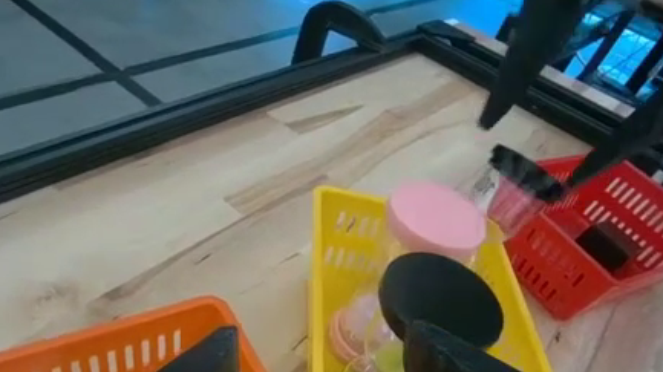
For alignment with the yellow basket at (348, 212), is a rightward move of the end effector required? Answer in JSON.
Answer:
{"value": true}
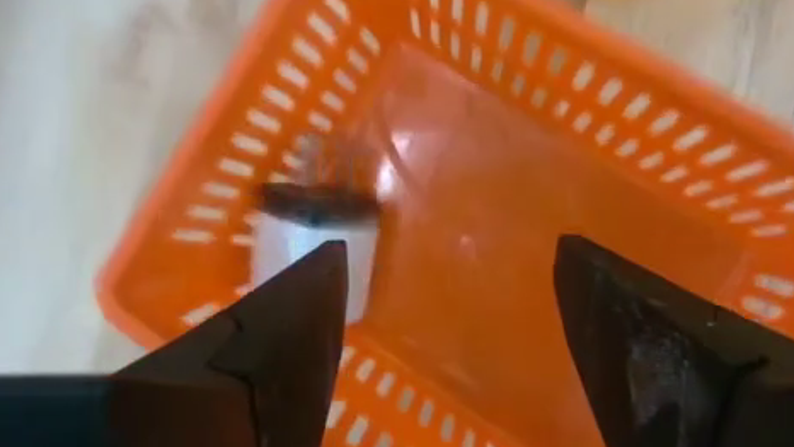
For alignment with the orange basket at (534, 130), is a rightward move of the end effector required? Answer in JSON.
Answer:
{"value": true}
